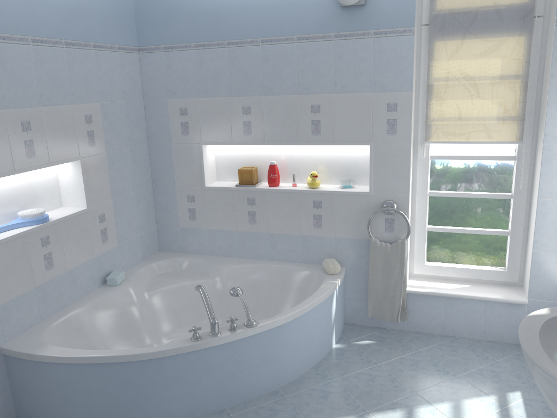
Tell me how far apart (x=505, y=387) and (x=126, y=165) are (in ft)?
9.37

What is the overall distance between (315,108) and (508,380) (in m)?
2.06

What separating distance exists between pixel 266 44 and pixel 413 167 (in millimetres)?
1316

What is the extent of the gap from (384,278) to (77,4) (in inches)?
105

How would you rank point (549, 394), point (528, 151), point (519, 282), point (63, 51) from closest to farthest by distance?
1. point (549, 394)
2. point (63, 51)
3. point (528, 151)
4. point (519, 282)

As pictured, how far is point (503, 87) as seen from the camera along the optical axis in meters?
3.02

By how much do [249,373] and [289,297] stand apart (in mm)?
873

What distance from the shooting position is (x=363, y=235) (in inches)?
133

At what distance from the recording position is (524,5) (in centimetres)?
288

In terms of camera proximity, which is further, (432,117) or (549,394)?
(432,117)

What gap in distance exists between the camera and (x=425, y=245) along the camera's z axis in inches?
136

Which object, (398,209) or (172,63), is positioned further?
(172,63)

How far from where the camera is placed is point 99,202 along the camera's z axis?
3250 mm

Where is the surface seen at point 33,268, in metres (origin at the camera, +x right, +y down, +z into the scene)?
(-1.40, 0.34, 2.75)

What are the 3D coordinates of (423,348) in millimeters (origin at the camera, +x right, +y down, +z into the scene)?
(967, 931, 3217)

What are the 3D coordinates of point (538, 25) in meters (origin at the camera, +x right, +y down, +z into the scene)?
(1.56, -1.10, 2.89)

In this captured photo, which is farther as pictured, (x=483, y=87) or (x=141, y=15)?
(x=141, y=15)

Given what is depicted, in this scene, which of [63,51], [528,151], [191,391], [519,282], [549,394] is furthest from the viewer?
[519,282]

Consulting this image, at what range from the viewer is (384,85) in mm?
3081

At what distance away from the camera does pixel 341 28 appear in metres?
3.08

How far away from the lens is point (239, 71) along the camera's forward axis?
3371 mm

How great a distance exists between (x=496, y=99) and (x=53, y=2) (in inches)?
108

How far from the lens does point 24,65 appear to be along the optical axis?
2625 mm
